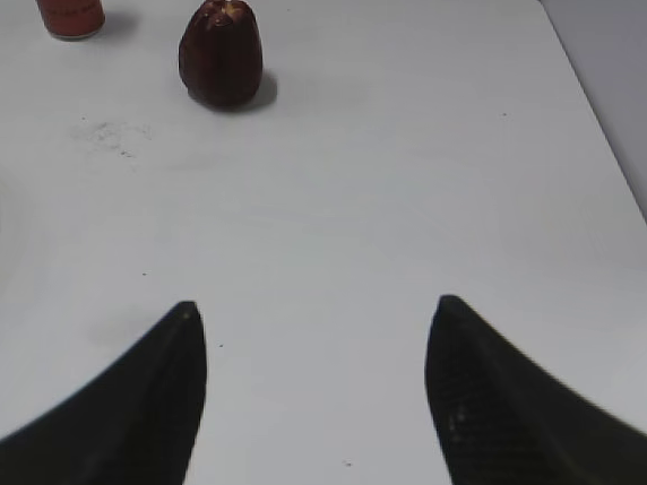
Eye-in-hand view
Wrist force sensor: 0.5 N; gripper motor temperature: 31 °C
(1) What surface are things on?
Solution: They are on a white tabletop with a few dark marks and specks.
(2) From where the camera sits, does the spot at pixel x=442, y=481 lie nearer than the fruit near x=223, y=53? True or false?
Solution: True
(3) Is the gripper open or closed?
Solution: It's open.
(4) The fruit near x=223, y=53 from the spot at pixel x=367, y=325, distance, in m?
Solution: 0.25 metres
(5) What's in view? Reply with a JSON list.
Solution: ["dark purplish-brown eggplant-like object", "reddish-brown cylindrical object, partly in view", "white table", "two dark gripper fingers"]
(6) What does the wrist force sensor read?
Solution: 0.5 N
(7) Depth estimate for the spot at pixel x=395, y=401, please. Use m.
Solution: 0.34 metres
